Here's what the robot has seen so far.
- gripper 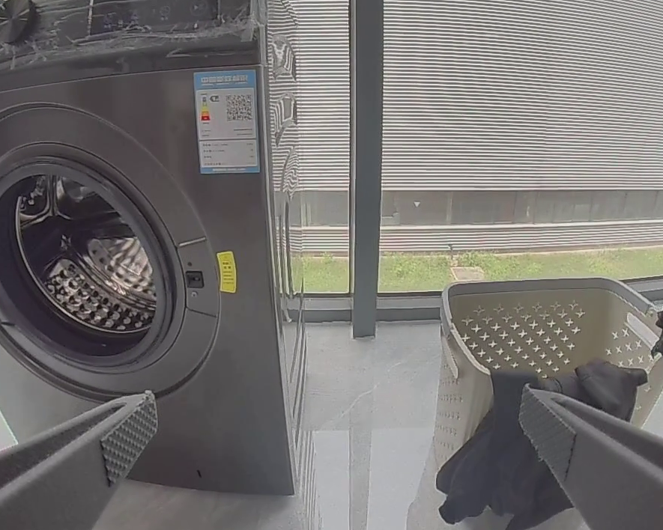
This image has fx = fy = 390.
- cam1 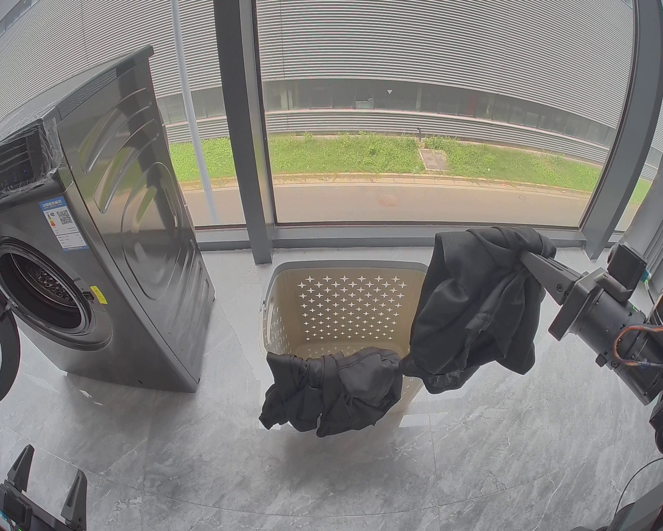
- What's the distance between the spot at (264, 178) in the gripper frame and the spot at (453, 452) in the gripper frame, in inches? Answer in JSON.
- {"result_in": 21.2}
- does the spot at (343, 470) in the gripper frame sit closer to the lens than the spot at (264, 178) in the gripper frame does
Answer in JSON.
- {"result": false}
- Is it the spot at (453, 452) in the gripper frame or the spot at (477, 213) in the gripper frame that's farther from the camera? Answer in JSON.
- {"result": "spot at (477, 213) in the gripper frame"}
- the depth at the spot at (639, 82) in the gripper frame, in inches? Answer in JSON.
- {"result_in": 36.5}
